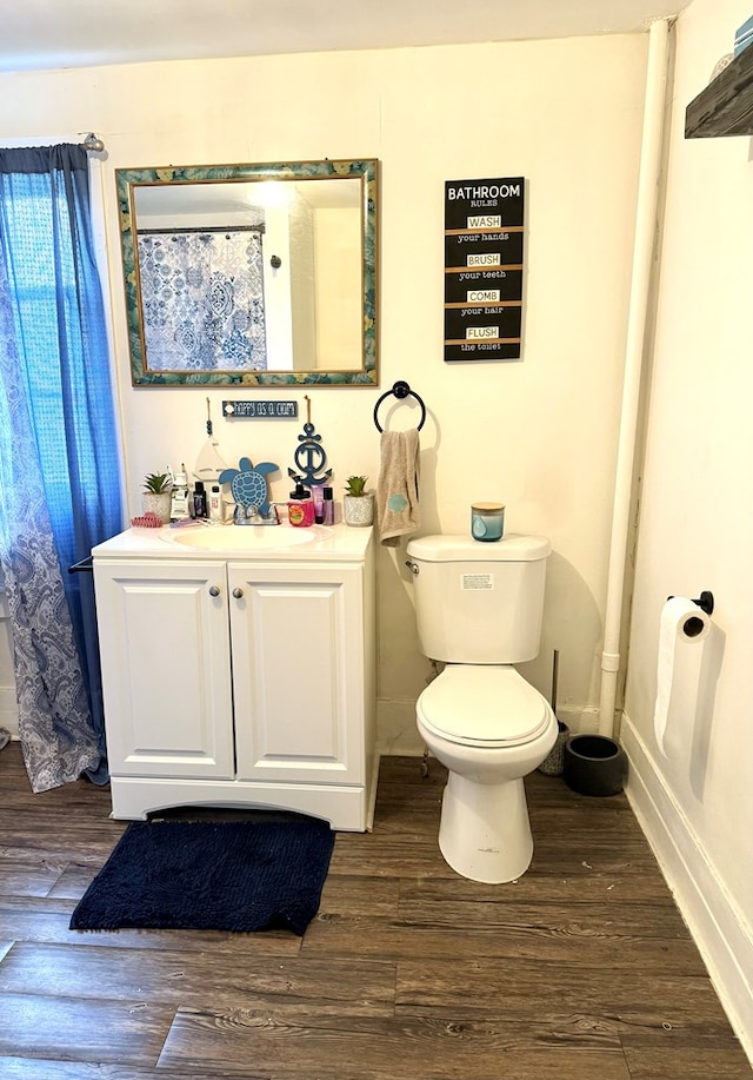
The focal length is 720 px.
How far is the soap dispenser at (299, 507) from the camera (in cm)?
240.6
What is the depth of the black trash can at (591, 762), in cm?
235.5
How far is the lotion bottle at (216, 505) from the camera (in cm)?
244.3
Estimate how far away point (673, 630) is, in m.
1.730
